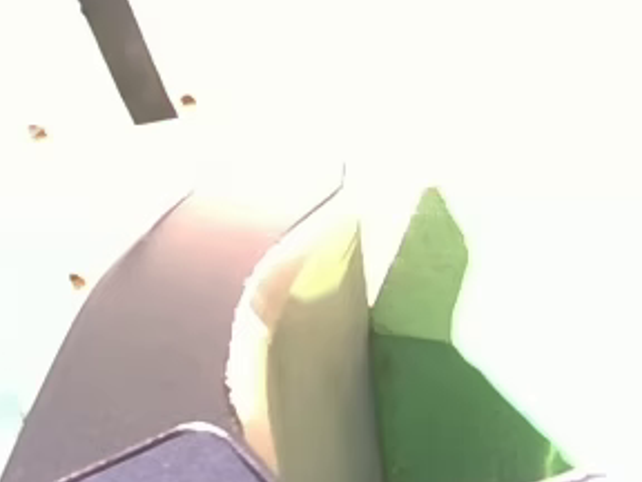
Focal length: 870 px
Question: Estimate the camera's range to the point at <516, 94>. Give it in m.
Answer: 0.263 metres

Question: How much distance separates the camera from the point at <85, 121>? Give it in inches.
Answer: 12.4 inches

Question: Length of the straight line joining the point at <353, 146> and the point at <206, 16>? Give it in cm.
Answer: 6.3 centimetres

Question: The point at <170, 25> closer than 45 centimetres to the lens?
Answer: yes

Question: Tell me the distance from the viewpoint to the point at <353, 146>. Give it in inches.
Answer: 11.4 inches

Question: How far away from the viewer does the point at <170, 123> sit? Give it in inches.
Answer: 12.0 inches

